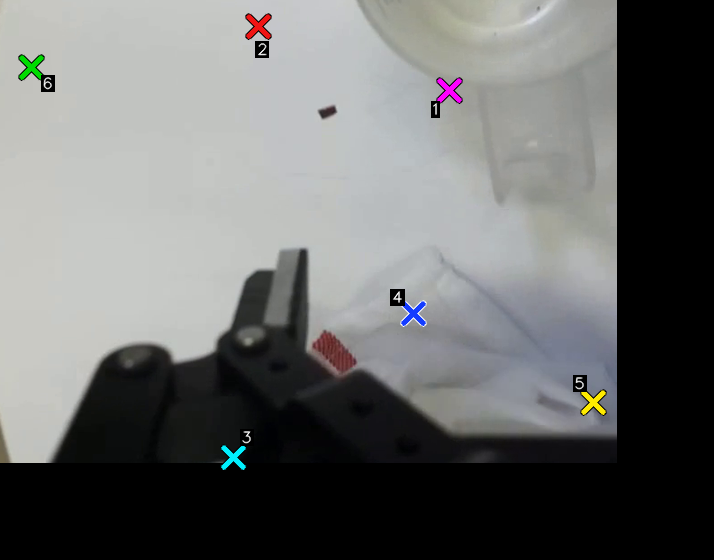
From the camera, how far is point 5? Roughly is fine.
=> 10 inches.
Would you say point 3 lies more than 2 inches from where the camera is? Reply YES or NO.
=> YES.
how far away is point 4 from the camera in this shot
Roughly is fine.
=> 12 inches.
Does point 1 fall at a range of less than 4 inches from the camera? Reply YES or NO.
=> NO.
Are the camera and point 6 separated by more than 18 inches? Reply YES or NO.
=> NO.
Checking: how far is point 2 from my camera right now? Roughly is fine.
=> 11 inches.
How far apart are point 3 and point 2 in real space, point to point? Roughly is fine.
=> 8 inches.
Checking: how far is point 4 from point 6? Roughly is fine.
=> 8 inches.
